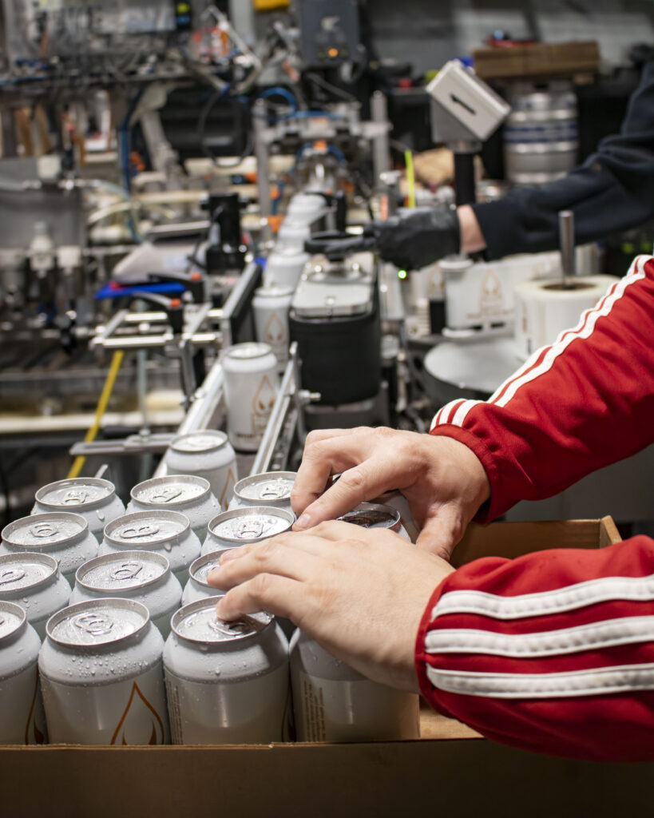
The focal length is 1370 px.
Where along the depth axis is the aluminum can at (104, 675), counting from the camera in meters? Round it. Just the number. 0.70
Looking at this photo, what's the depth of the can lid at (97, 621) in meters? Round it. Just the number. 0.72
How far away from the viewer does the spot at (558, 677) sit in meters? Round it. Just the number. 0.67
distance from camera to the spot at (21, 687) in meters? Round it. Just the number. 0.71
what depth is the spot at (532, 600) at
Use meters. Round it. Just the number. 0.68
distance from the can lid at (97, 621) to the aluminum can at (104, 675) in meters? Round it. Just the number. 0.03
